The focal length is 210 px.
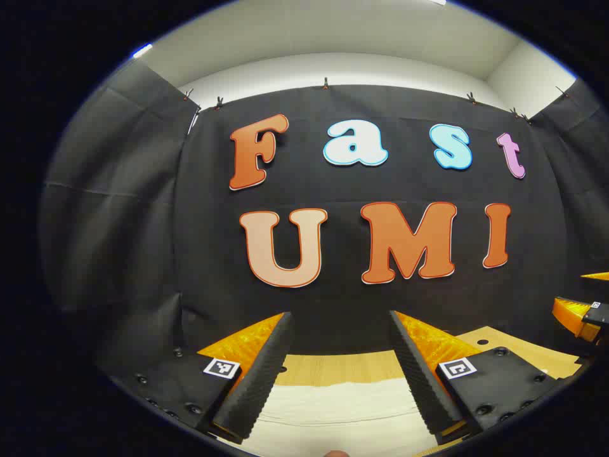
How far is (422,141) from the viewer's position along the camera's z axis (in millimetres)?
625

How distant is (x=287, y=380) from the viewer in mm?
487

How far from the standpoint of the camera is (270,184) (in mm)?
690

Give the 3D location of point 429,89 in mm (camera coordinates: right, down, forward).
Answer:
(626, -886, 694)

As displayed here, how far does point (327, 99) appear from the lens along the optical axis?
704 mm

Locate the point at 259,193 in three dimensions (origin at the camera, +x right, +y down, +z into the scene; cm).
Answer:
(-16.0, -13.9, 69.3)

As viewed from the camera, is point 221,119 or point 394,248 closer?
point 394,248

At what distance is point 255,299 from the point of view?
681 mm

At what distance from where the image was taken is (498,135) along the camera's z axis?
567mm

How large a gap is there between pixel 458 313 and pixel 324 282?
55.4cm

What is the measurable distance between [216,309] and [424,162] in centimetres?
102.4

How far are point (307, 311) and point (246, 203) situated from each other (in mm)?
479

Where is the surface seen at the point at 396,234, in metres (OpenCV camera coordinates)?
(0.290, 0.021, 0.597)

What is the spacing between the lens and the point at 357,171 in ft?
2.134

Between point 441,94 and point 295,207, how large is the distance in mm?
981

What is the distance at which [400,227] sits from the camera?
1.955 feet

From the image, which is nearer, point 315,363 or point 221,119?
point 315,363

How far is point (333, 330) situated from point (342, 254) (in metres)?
0.324

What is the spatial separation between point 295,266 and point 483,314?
822mm

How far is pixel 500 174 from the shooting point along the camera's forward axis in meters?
0.558
